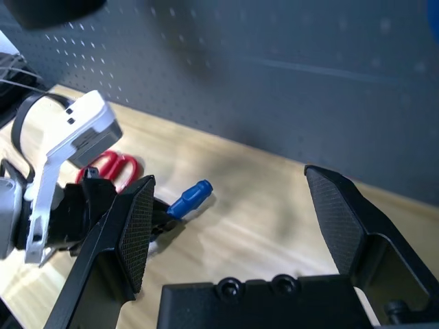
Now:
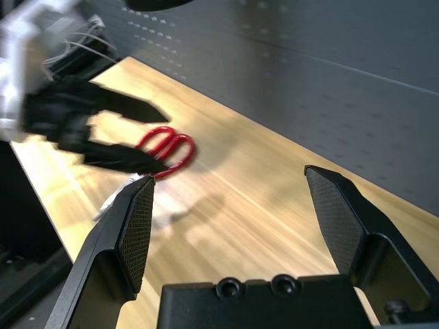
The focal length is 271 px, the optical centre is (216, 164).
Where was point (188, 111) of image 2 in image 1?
[129, 131]
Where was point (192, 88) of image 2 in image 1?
[129, 107]
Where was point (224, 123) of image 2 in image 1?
[166, 136]
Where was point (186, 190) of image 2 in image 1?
hidden
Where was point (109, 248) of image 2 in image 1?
on the gripper
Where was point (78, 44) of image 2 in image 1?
[0, 79]
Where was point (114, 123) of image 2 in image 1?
hidden
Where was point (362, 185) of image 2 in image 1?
hidden
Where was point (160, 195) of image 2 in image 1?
hidden
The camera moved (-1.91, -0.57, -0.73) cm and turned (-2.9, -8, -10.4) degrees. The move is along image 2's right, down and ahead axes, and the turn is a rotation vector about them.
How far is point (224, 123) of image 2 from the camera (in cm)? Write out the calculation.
In image 1: (166, 136)
Lens distortion: small
Corrected for the turn = (166, 136) rotated by (2.9, 8, 10.4) degrees = (211, 117)
Disparity in x = 211 - 224 = -13 px
Pixels from centre = 211 - 216 = -5 px
Depth = (focal length * move right - pixels from centre * move ahead) / disparity = (271 * (-1.91) - (-5) * (-0.73)) / (-13) = (-517.61 - 3.65) / (-13) = -521.26 / (-13) = 40.1 cm
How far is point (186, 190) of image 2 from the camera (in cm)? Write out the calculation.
In image 1: hidden, so can't triangulate
Estimated depth ≈ 35.0 cm
